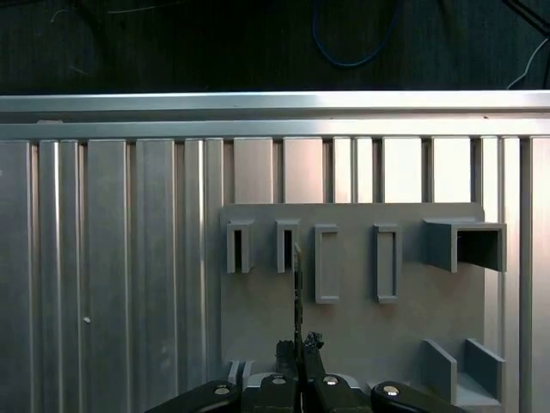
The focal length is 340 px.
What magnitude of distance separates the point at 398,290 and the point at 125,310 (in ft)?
0.70

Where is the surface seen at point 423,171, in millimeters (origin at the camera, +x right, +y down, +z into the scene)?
(121, -32, 275)

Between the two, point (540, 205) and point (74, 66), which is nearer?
point (540, 205)

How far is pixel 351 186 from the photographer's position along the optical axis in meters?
0.27

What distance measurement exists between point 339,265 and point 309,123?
4.46 inches

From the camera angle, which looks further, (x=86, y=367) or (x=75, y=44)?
(x=75, y=44)

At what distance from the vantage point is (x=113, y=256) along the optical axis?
0.27m

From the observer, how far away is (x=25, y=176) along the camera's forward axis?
270 mm

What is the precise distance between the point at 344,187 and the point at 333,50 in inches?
36.55

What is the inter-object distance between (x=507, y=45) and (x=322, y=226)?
1.19 meters

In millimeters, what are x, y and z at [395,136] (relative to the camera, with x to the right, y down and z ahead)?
(97, -59, 270)

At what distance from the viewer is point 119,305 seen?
273mm

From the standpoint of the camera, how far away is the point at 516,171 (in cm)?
27.1

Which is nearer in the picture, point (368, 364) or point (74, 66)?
point (368, 364)

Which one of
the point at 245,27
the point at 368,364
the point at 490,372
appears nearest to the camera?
the point at 490,372

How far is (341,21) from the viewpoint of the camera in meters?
1.05

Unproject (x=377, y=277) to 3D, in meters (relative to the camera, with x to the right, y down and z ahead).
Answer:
(0.078, 0.050, 0.255)

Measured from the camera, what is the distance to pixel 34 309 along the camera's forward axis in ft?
0.90

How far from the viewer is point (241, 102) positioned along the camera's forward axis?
26.8 cm

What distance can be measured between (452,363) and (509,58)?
1.19 meters

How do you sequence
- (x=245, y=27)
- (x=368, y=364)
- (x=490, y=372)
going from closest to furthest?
(x=490, y=372)
(x=368, y=364)
(x=245, y=27)

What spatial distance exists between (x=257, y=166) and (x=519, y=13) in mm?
1187

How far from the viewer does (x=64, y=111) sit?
270 millimetres
